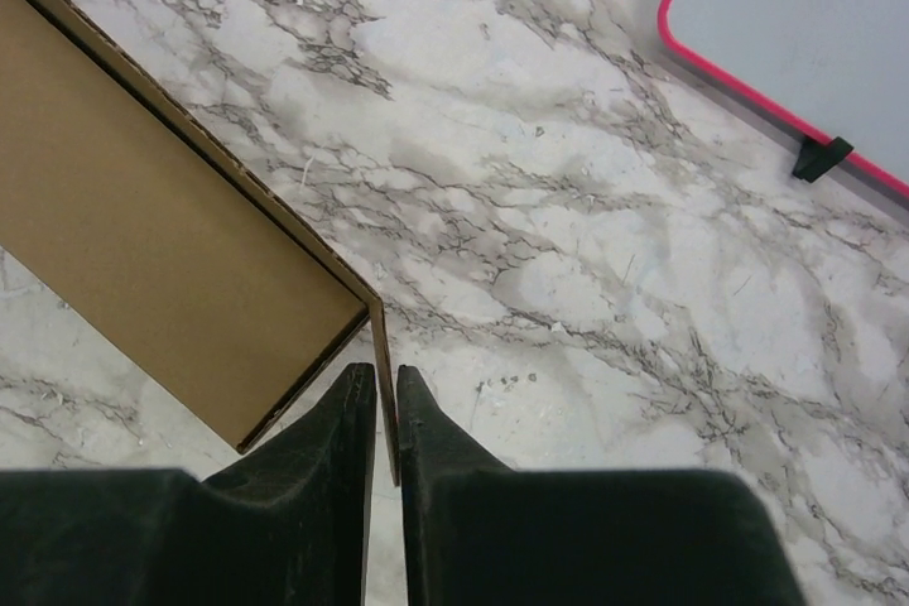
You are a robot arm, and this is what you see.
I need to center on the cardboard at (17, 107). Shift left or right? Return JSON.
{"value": "left"}
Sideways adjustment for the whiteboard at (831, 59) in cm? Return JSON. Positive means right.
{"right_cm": 27.2}
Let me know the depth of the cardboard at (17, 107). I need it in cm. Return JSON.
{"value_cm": 16.5}
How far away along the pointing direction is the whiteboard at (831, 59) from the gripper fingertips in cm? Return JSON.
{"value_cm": 25.3}
